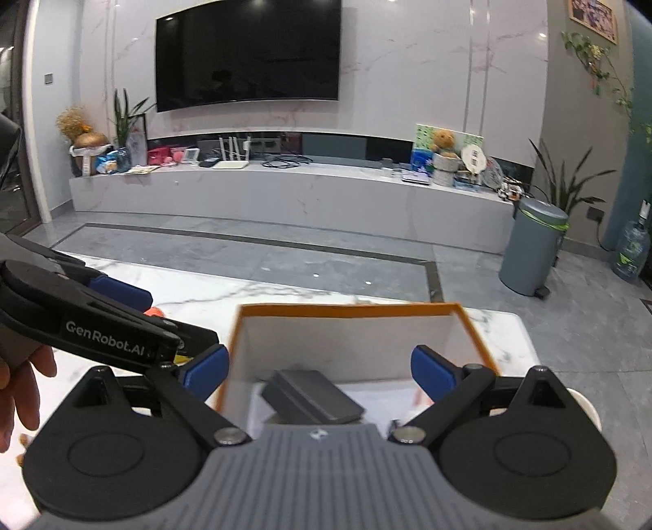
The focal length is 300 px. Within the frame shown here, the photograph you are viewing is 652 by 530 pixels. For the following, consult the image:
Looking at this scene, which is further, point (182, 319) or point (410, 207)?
point (410, 207)

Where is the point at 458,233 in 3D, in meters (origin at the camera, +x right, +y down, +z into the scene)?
(0.721, -0.215, 1.486)

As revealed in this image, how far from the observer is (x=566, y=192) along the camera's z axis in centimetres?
127.8

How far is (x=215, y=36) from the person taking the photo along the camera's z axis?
1.28 metres

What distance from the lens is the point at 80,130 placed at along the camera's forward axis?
1.70 m

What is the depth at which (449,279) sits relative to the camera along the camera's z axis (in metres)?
1.27

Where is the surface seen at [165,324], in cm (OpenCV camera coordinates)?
(-8.3, 2.7, 14.8)

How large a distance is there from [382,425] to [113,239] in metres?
1.85

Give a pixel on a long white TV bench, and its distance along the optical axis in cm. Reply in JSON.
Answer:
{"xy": [285, 192], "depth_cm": 157.7}

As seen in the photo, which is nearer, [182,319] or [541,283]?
[182,319]

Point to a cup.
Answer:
[587, 408]

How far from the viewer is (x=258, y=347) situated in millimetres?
300

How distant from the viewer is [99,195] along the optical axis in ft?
6.07

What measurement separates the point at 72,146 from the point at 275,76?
1.73 m

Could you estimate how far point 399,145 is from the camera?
5.220 feet

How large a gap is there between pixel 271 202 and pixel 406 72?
3.398 feet

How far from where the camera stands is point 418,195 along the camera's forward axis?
1.44 meters

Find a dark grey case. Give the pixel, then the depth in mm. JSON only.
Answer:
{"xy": [314, 398], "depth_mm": 248}

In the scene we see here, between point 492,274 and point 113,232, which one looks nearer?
point 492,274

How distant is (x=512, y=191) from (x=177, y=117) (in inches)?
83.01
